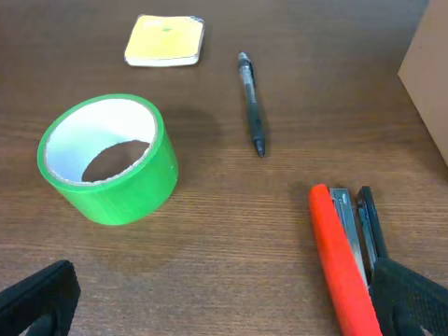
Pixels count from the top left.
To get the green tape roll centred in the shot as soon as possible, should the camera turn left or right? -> Left
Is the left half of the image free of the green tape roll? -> No
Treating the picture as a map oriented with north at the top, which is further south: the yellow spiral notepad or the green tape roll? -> The green tape roll
